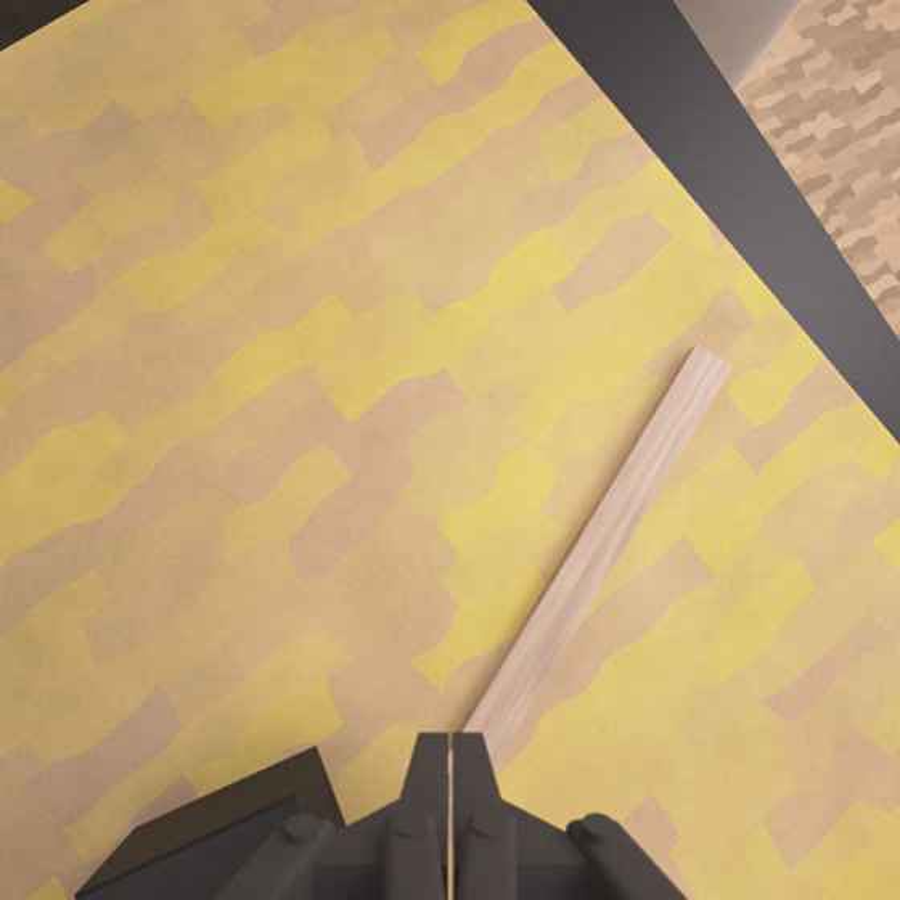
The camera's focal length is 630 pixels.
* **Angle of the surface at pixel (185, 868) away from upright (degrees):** 90°
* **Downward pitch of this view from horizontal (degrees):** 81°
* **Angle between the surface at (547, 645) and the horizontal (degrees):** 0°
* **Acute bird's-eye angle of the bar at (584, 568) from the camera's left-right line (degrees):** 57°
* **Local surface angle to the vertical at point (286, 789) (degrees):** 1°
